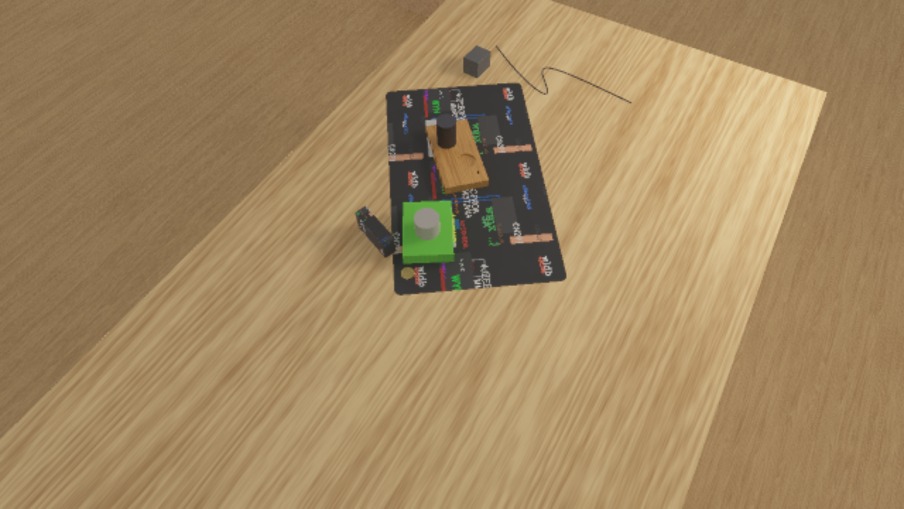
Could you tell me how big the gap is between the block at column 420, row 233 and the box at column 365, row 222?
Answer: ~14 mm.
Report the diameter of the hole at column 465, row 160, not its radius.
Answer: ~39 mm.
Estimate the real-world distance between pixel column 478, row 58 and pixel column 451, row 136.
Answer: ~257 mm.
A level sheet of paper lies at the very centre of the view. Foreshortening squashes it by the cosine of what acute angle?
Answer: ~32°.
